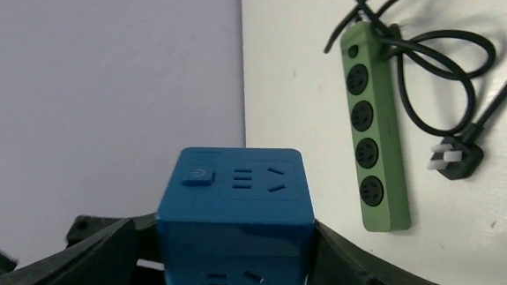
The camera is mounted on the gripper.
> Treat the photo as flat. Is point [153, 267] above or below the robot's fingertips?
Below
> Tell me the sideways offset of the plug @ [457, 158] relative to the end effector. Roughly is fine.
Right: 21 cm
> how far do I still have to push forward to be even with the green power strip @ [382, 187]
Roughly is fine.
17 cm
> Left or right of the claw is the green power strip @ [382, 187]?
Right
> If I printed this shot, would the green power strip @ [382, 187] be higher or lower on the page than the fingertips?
Higher
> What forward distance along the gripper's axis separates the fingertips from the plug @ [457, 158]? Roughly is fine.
14 cm
